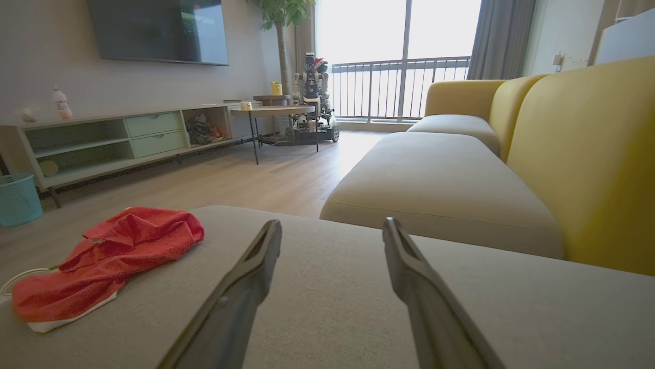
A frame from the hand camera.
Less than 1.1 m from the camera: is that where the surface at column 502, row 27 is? No
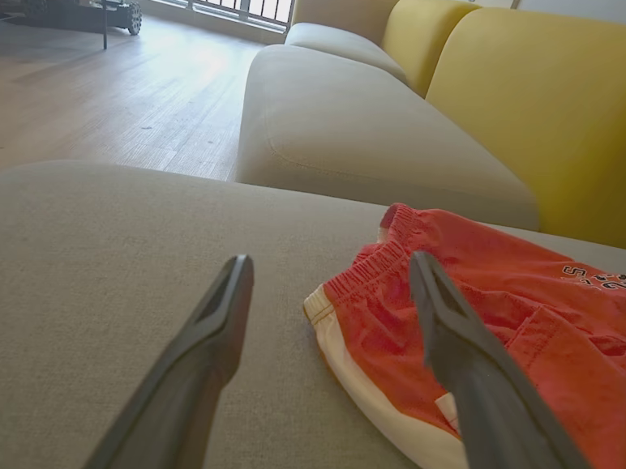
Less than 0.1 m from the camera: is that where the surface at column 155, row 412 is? Yes
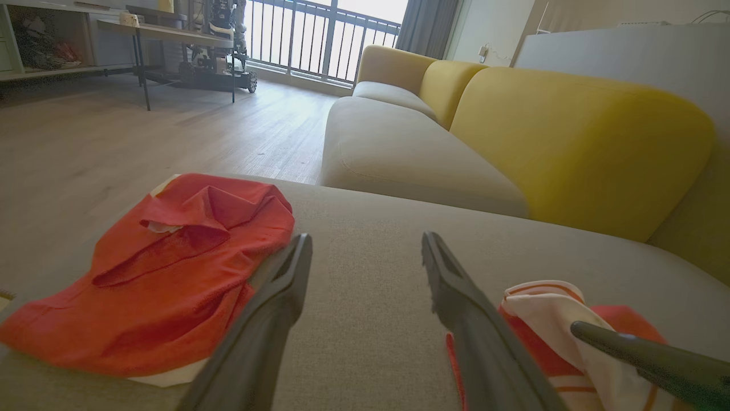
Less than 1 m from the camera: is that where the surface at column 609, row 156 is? Yes
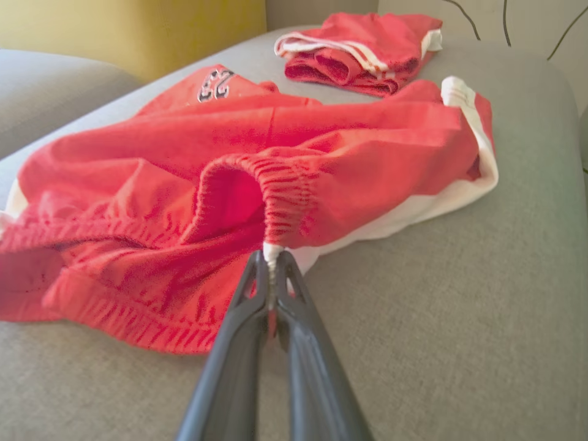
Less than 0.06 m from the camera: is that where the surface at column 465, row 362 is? No
